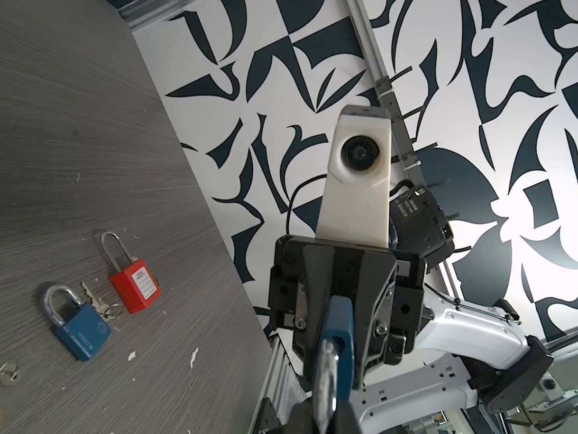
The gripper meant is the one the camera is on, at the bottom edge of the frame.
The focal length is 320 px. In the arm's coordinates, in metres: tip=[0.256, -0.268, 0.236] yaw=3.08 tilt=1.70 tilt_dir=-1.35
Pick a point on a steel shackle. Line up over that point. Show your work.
Steel shackle: pixel (327, 387)
Going straight down, the gripper lands: left of the picture
Offset right in the picture ≈ -0.012 m (measured parallel to the ground, though from here the point appears right of the landing spot)
Offset up in the picture ≈ -0.005 m
Picture right, in the arm's axes = (cos(yaw), sin(yaw)) = (cos(3.08), sin(3.08)) = (-0.998, 0.062)
Picture up, in the arm's axes = (-sin(yaw), cos(yaw)) = (-0.062, -0.998)
Move = offset right · picture right + offset up · picture up = -0.012 · (-0.998, 0.062) + (-0.005) · (-0.062, -0.998) = (0.012, 0.004) m
Goal = tip + move = (0.256, -0.268) + (0.012, 0.004) = (0.268, -0.264) m
Distance to move = √(0.012² + 0.004²) = 0.013 m
Lined up before the move (within 0.02 m)? 0.013 < 0.02, so yes
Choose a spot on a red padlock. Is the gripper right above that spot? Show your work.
Red padlock: pixel (134, 283)
Going straight down, the gripper lands: left of the picture
Offset right in the picture ≈ -0.055 m (measured parallel to the ground, though from here the point appears right of the landing spot)
Offset up in the picture ≈ 0.250 m
Picture right, in the arm's axes = (cos(yaw), sin(yaw)) = (cos(3.08), sin(3.08)) = (-0.998, 0.062)
Picture up, in the arm's axes = (-sin(yaw), cos(yaw)) = (-0.062, -0.998)
Move = offset right · picture right + offset up · picture up = -0.055 · (-0.998, 0.062) + 0.250 · (-0.062, -0.998) = (0.039, -0.253) m
Goal = tip + move = (0.256, -0.268) + (0.039, -0.253) = (0.295, -0.521) m
Distance to move = √(0.039² + (-0.253)²) = 0.256 m
Lined up (within 0.02 m)? 0.256 ≥ 0.02, so no
